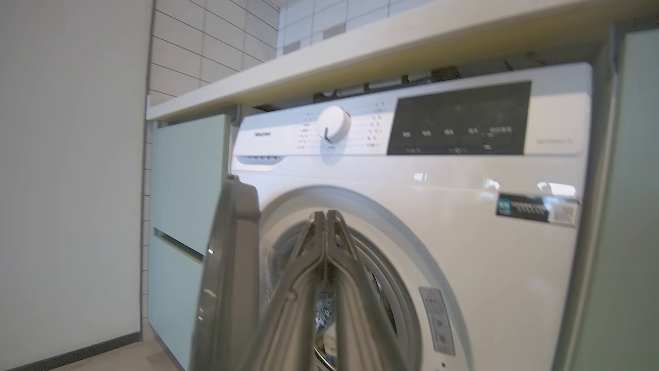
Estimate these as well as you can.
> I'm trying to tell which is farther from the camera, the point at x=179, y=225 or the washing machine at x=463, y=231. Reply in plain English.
Looks like the point at x=179, y=225.
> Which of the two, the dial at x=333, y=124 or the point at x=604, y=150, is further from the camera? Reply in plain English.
Probably the dial at x=333, y=124.
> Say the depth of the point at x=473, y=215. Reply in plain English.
I'd estimate 10.4 in.
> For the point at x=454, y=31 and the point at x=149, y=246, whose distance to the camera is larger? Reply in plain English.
I think the point at x=149, y=246.
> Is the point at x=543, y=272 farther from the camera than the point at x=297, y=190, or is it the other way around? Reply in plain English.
the point at x=297, y=190
